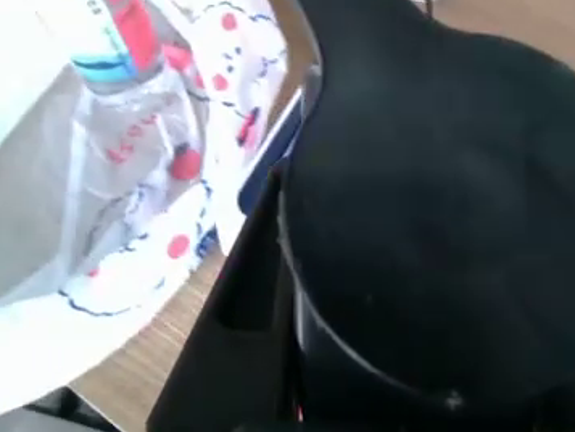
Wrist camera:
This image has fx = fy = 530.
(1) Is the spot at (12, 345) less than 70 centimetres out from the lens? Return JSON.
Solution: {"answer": true}
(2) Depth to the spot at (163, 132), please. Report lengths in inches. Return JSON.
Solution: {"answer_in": 14.6}
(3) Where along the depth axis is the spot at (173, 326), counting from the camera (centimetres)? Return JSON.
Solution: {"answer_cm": 33.6}
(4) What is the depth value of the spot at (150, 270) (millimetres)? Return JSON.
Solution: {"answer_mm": 300}
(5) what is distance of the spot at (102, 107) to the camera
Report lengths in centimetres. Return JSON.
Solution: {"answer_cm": 38.7}
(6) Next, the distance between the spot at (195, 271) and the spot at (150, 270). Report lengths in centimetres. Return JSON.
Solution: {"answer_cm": 5.4}
